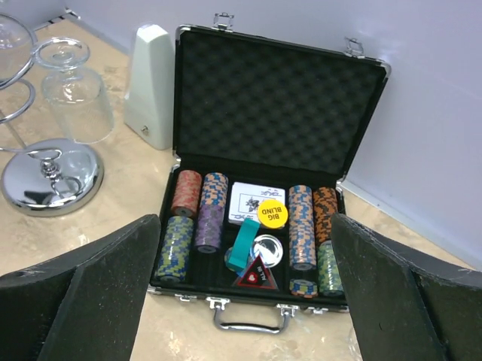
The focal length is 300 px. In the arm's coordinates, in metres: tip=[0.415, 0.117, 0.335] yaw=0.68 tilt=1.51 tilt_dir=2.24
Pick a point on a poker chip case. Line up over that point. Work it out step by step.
Poker chip case: at (273, 113)
Going straight down, the gripper lands at: (210, 332)
Gap right in the picture ≈ 0.070 m
Gap up in the picture ≈ 0.288 m
Picture right, in the arm's axes = (cos(yaw), sin(yaw)) = (cos(0.68), sin(0.68)) = (0.778, 0.629)
Picture up, in the arm's axes = (-sin(yaw), cos(yaw)) = (-0.629, 0.778)
Move = gap right · picture right + gap up · picture up = 0.070 · (0.778, 0.629) + 0.288 · (-0.629, 0.778) = (-0.127, 0.268) m
Target = tip + move = (0.415, 0.117) + (-0.127, 0.268) = (0.288, 0.385) m
Length of the move = √((-0.127)² + 0.268²) = 0.297 m
Already lined up (within 0.02 m)? 0.297 ≥ 0.02, so no
